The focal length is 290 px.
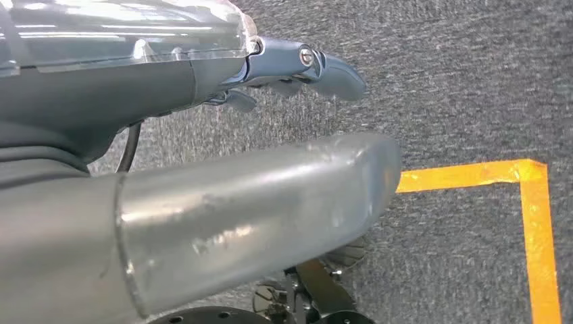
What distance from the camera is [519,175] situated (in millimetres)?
509

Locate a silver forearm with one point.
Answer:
(257, 215)
